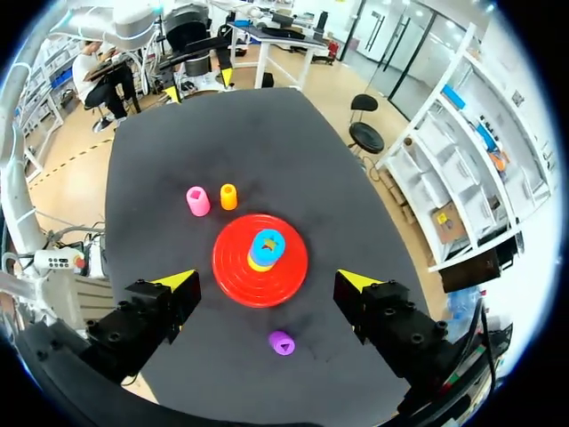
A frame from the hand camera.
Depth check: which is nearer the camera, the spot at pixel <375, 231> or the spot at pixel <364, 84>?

spot at pixel <375, 231>

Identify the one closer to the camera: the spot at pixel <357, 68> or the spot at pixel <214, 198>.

spot at pixel <214, 198>

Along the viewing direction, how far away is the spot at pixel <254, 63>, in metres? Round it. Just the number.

2.1

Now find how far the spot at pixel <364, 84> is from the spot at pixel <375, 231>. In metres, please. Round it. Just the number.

3.3

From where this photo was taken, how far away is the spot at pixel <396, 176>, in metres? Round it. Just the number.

1.4

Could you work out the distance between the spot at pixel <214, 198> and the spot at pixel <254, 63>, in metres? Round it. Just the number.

2.7

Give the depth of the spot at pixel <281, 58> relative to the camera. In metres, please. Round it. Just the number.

2.3

